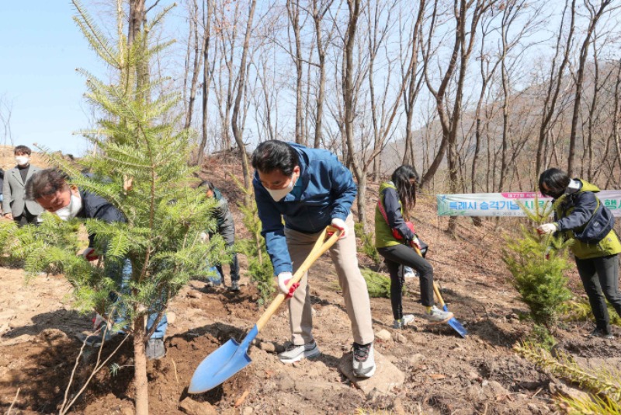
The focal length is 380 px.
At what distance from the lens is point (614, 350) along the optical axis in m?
3.29

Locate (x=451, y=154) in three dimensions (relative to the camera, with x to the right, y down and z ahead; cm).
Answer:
(420, -158, 1132)

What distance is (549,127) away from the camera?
659 inches

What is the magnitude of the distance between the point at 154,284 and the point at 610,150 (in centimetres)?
2672

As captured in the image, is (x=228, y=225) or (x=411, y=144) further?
(x=411, y=144)

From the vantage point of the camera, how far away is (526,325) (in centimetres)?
431

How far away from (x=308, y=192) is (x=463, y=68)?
8.59 metres

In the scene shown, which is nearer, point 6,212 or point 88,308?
point 88,308

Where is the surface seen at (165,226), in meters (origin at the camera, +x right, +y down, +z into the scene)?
(-0.83, 0.11, 2.18)

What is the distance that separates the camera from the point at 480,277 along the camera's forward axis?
8922 mm

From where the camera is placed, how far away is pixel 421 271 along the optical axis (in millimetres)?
3945

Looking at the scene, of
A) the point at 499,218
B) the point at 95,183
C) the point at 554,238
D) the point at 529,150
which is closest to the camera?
the point at 95,183

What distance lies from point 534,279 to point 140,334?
351 centimetres

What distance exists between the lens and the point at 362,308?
2.86m

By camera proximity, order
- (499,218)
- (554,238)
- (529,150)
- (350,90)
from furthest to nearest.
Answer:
(529,150) → (499,218) → (350,90) → (554,238)

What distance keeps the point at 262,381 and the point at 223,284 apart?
10.9 feet

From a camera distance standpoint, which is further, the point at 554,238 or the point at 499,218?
the point at 499,218

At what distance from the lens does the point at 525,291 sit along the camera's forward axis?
380 centimetres

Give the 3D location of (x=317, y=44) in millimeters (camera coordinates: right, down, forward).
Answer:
(158, -3475, 8125)

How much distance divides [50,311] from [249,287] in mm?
2274

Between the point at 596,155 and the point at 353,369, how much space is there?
27.7 m

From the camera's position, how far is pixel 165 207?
215 cm

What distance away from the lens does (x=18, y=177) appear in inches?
217
